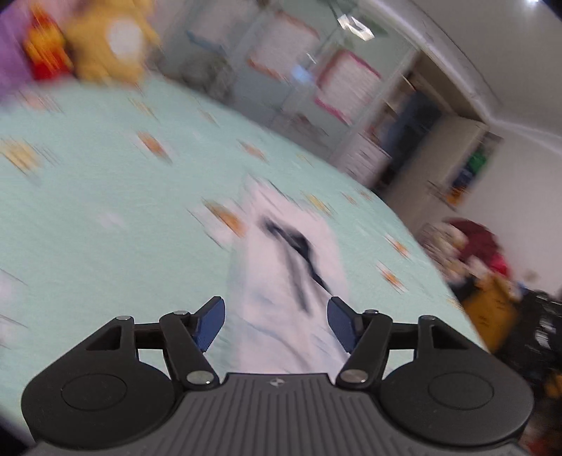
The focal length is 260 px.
viewer distance to the yellow box near (492, 305) - 122 cm
which farther the spot at (217, 196) vs the spot at (450, 309) - the spot at (450, 309)
estimated depth of the mint bedspread near (105, 210) - 35 cm
deeper object, the spot at (487, 221) vs the spot at (145, 170) - the spot at (487, 221)
